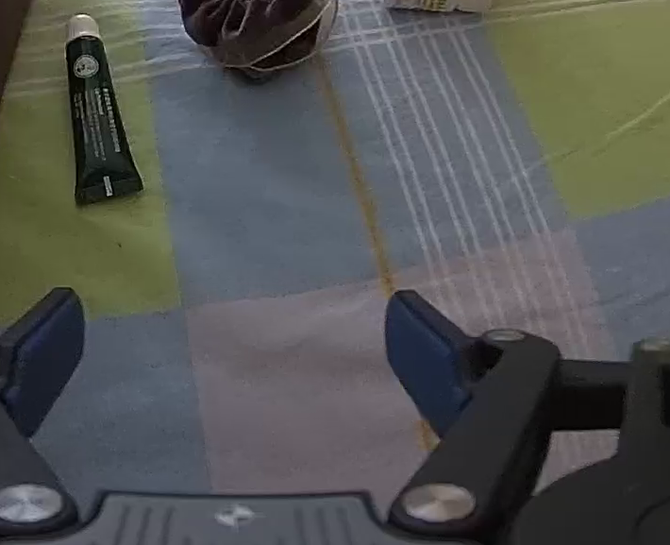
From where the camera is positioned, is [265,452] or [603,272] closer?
[265,452]

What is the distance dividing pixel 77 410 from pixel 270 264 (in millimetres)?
83

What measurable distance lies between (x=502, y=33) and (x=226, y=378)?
18.9cm

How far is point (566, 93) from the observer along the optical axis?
28.7cm

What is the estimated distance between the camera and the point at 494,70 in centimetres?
28.8

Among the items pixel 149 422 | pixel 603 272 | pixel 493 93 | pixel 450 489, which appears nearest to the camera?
pixel 450 489

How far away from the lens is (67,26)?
0.869 feet

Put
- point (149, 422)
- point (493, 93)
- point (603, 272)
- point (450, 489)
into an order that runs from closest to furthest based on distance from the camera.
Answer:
1. point (450, 489)
2. point (149, 422)
3. point (603, 272)
4. point (493, 93)

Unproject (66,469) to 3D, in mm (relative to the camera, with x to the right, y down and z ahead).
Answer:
(-85, 68, 214)

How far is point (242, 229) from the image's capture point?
251mm

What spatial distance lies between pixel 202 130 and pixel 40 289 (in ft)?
0.29

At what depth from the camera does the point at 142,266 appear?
0.794 feet

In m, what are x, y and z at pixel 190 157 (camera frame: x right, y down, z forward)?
(-0.055, -0.043, 0.260)

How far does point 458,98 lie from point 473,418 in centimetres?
21.7

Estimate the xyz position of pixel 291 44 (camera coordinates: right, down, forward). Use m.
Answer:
(-0.016, -0.089, 0.266)

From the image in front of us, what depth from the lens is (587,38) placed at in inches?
11.79

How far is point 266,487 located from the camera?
8.68 inches

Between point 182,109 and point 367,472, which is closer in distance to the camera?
point 367,472

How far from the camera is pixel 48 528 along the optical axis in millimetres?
59

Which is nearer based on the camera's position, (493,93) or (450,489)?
(450,489)

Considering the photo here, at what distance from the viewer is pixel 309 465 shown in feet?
0.74

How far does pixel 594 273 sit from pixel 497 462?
7.94 inches

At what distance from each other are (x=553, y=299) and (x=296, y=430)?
103 mm
